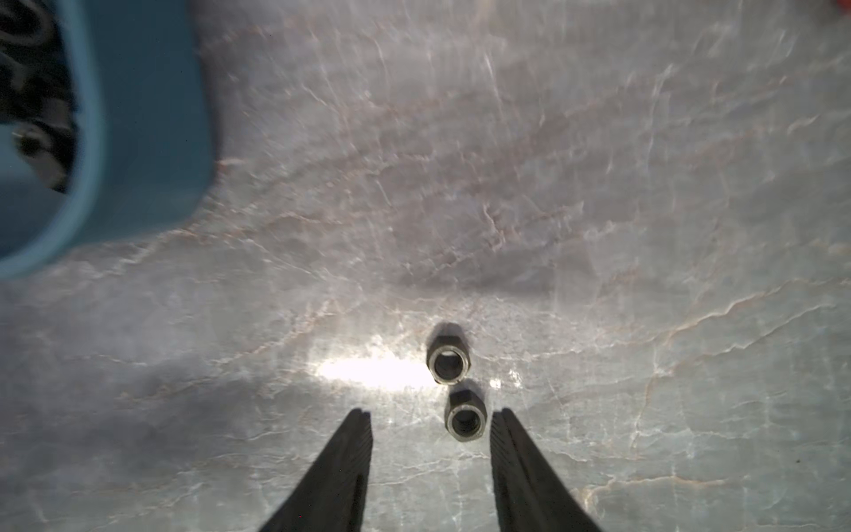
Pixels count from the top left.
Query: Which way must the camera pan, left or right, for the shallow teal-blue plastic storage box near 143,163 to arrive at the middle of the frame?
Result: Left.
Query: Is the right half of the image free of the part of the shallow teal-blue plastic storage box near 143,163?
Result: Yes.
